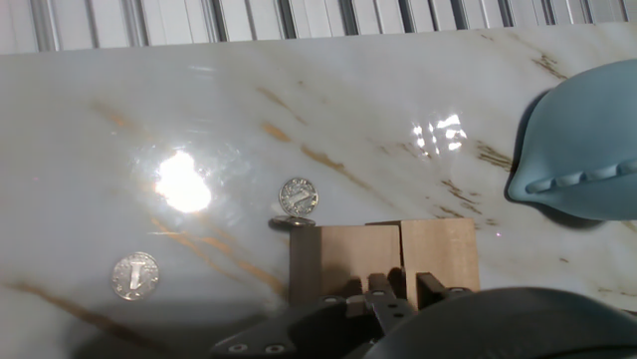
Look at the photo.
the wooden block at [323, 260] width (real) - 0.03 metres
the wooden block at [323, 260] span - 0.06 metres
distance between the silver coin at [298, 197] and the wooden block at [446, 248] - 0.09 metres
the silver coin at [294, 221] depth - 0.26 metres
